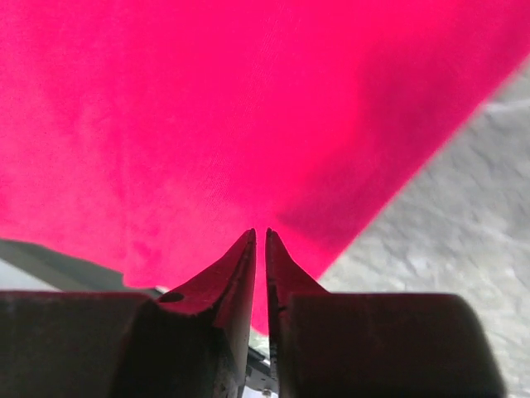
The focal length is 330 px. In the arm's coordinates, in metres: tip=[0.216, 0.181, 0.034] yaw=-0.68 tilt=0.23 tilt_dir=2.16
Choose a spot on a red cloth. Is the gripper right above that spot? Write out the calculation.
Red cloth: at (113, 141)
Where the gripper would land: (268, 210)
Offset right in the image ≈ -0.067 m
Offset up in the image ≈ 0.036 m
Image right, in the arm's axes = (cos(yaw), sin(yaw)) = (cos(-0.68), sin(-0.68)) = (0.778, -0.629)
Image up, in the arm's axes = (-sin(yaw), cos(yaw)) = (0.629, 0.778)
Move = offset right × image right + offset up × image up = -0.067 × (0.778, -0.629) + 0.036 × (0.629, 0.778) = (-0.029, 0.070) m
New position = tip + move = (0.216, 0.181) + (-0.029, 0.070) = (0.187, 0.251) m
Distance to move = √((-0.029)² + 0.070²) = 0.076 m
Lined up (within 0.02 m)? 0.076 ≥ 0.02, so no
